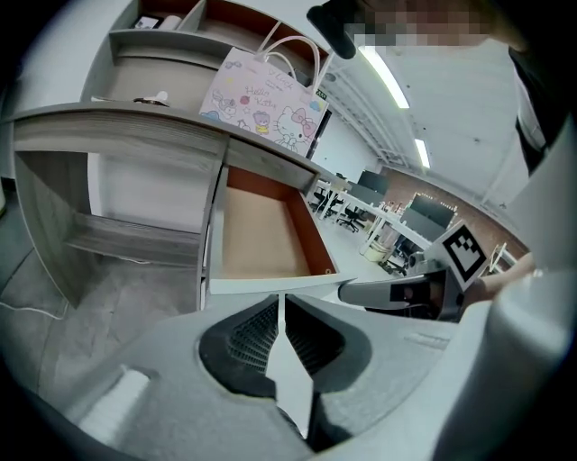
For this image, determine the depth of the spot at pixel [290, 203]. Use mm. A rough figure will do. Return JSON. Answer: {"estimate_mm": 336}
For this image, determine the depth of the spot at pixel [361, 189]. Use mm. A rough figure will do. Return JSON. Answer: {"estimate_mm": 2155}
For this image, determine the depth of the spot at pixel [380, 164]. Use mm. A rough figure will do. Return JSON. Answer: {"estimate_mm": 4146}
For this image, determine the depth of the spot at pixel [187, 128]. Use mm. A rough figure will do. Return JSON. Answer: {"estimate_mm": 157}
For this image, determine the depth of the spot at pixel [346, 155]. Use mm. A rough figure will do. Return JSON. Answer: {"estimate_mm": 3546}
For this image, determine the depth of the spot at pixel [313, 187]. Use mm. A rough figure will do. Return JSON. Answer: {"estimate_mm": 321}
In this picture, how far from the camera is the spot at pixel [292, 262] (mm)? A rough figure will do. Return JSON. Answer: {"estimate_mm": 245}
What is the Euclidean distance between the spot at pixel [380, 164] and the spot at pixel [346, 155] (mm)? A rough figure will do. Return JSON. Answer: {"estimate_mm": 1820}
